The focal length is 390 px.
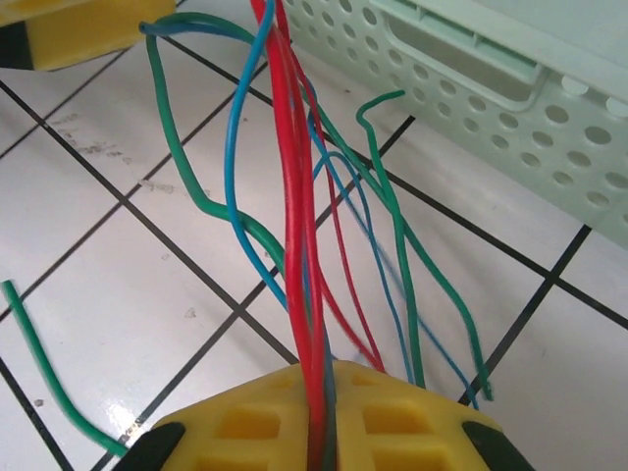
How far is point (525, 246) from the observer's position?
174 millimetres

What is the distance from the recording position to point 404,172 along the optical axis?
0.198 metres

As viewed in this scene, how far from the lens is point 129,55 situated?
270 millimetres

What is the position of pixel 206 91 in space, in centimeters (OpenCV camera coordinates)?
(-6.8, -9.3, 24.4)

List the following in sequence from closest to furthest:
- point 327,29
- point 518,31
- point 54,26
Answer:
point 518,31, point 54,26, point 327,29

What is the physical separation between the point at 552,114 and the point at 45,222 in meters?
0.259

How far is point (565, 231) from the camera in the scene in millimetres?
173

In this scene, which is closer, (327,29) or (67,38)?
(67,38)

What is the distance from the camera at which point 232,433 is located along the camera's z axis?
71 mm

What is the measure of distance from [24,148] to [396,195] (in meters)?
0.241

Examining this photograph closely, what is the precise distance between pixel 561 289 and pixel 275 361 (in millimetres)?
128

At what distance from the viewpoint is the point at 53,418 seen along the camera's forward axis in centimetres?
17.8

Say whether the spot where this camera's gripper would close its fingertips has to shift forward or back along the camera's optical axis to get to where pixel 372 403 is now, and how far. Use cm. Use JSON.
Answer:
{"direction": "back", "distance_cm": 2.5}

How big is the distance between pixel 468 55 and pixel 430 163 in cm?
6.4

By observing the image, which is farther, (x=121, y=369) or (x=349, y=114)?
(x=349, y=114)

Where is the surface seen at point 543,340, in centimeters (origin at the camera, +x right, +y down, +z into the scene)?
(9.4, 4.1, 15.8)

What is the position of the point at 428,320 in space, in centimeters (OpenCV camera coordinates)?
(5.0, 3.5, 16.9)

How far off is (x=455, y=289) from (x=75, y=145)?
24.1cm

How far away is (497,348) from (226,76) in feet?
0.713

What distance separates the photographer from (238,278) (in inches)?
7.52

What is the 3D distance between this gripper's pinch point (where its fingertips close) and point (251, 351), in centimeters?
9.0

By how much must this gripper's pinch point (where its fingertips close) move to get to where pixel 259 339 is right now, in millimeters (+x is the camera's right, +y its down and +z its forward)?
(-27, 11, 85)

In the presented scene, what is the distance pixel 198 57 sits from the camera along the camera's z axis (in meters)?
0.257

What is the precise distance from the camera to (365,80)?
0.707 ft

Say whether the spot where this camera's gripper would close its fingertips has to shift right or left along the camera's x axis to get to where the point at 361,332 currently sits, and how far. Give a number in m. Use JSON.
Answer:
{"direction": "right", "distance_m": 0.019}

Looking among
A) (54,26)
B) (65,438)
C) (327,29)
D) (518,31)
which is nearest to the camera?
(518,31)

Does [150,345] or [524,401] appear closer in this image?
[524,401]
